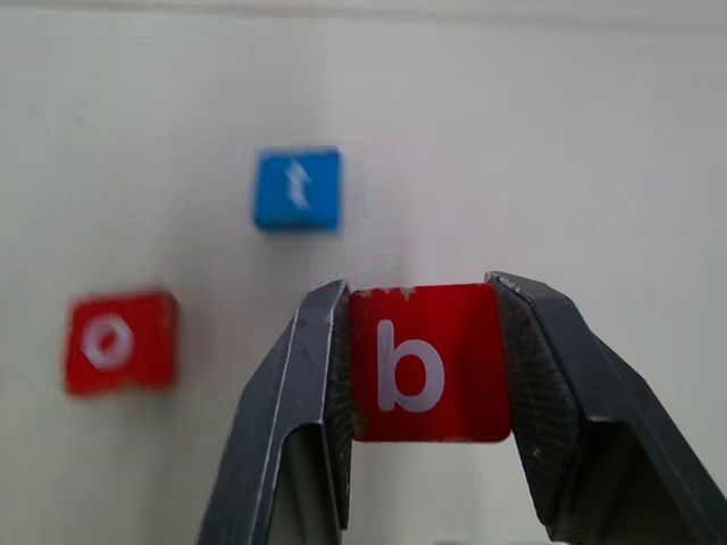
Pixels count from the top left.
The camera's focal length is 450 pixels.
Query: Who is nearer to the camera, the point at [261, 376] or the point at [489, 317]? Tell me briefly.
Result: I'd say the point at [261, 376].
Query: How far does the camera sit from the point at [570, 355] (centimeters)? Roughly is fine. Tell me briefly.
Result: Looks like 7 cm.
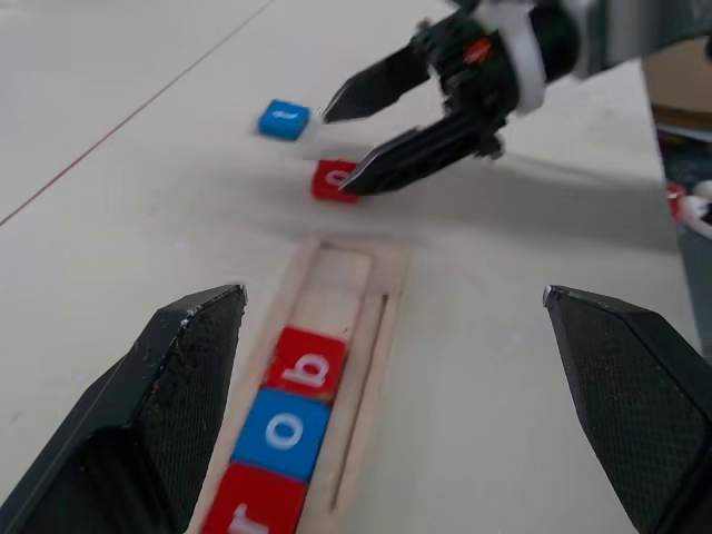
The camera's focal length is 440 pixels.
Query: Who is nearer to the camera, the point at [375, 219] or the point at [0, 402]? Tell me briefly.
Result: I'd say the point at [0, 402].
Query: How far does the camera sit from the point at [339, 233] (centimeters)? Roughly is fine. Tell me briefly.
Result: Looks like 26 cm.
